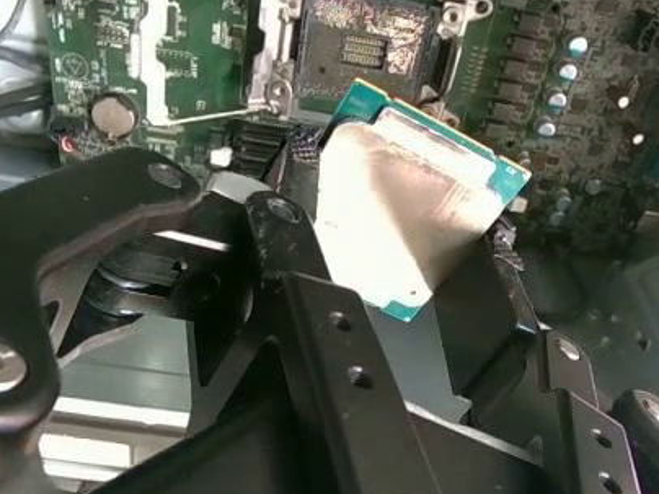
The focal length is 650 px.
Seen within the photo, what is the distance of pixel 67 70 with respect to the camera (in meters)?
0.306

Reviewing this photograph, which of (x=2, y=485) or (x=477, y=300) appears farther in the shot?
(x=477, y=300)

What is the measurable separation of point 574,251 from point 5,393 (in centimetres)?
33.2

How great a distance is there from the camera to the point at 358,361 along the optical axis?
80mm

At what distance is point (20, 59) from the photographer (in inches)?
12.45

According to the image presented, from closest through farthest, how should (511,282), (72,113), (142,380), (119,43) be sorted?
(511,282) → (142,380) → (119,43) → (72,113)

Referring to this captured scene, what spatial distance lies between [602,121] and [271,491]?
0.951 feet

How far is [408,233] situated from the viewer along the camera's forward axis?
14.5cm

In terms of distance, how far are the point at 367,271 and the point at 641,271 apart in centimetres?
20.0

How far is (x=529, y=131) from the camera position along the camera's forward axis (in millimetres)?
312

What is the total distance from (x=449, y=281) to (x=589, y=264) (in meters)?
0.221

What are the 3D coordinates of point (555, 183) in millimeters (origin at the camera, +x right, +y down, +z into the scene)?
(116, -32, 328)

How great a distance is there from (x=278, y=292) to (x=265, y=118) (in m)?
0.235

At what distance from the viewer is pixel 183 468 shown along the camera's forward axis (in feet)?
0.217

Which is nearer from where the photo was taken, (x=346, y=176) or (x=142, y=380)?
(x=346, y=176)

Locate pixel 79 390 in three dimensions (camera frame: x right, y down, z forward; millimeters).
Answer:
(-85, 49, 221)

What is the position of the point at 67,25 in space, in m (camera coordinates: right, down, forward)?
(-0.118, -0.100, 0.294)

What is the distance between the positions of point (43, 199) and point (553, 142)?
0.276 meters

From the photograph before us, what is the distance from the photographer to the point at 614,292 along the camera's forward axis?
0.306 metres

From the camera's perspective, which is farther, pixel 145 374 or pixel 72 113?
pixel 72 113

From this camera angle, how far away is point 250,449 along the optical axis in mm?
71

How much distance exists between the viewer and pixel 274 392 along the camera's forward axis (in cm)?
8.2

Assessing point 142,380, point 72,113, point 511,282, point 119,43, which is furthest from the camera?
point 72,113
